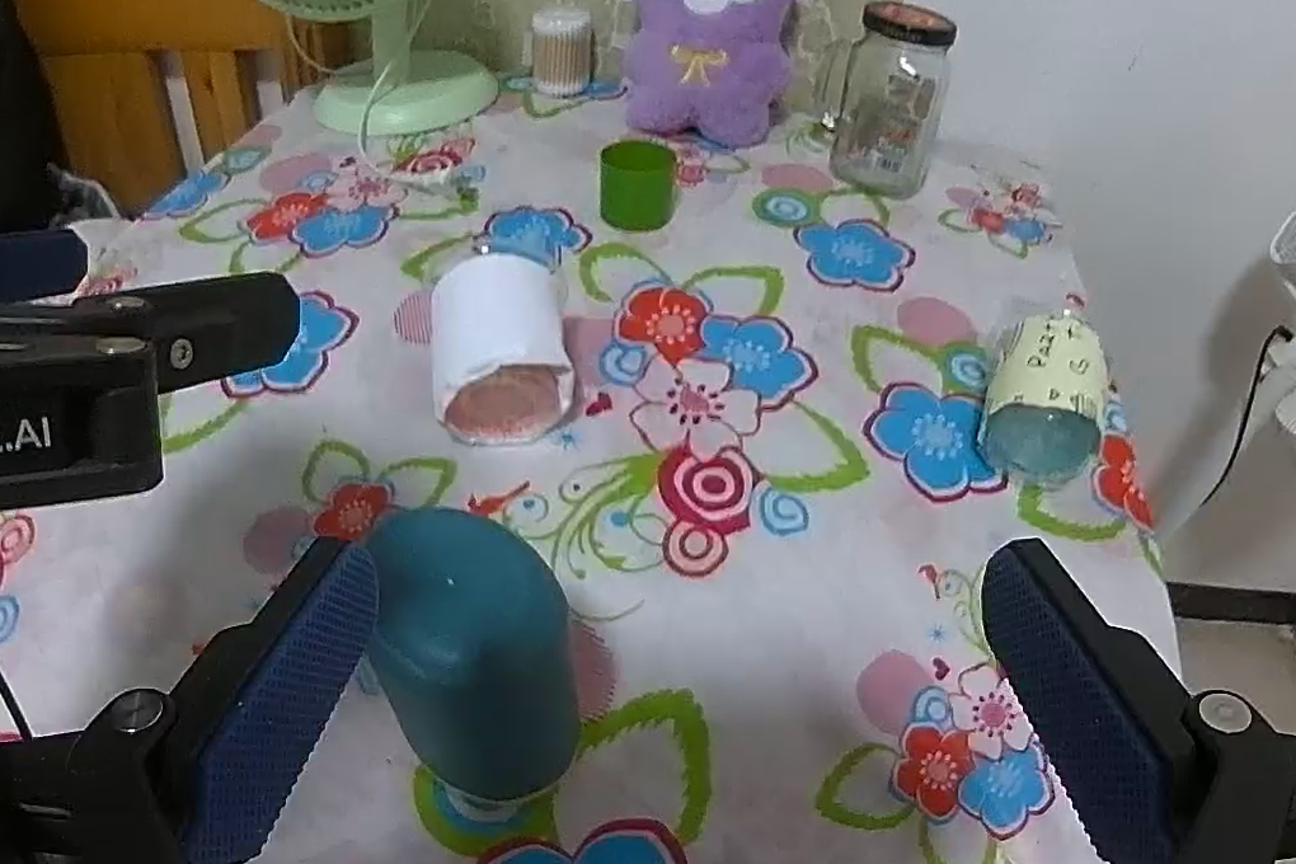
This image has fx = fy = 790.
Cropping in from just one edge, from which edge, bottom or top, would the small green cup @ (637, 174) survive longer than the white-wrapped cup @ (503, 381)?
bottom

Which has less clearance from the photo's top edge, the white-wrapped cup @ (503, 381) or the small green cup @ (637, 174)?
the small green cup

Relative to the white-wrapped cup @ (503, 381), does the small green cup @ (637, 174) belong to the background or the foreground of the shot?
the background

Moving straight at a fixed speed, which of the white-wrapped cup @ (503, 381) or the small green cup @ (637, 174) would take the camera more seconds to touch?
the small green cup

